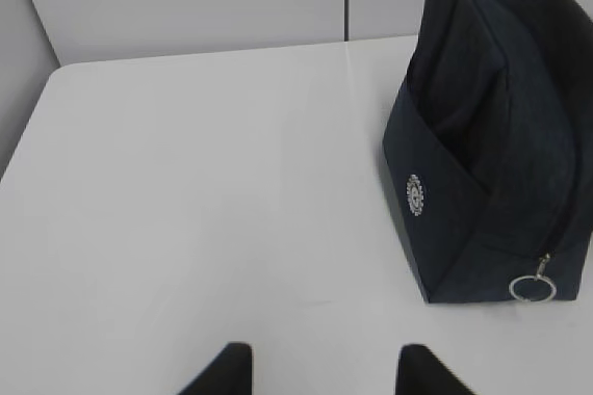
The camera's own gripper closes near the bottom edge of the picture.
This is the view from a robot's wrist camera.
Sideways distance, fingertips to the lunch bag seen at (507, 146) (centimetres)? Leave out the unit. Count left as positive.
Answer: -11.0
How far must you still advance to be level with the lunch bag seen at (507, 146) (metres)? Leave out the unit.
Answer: 0.203
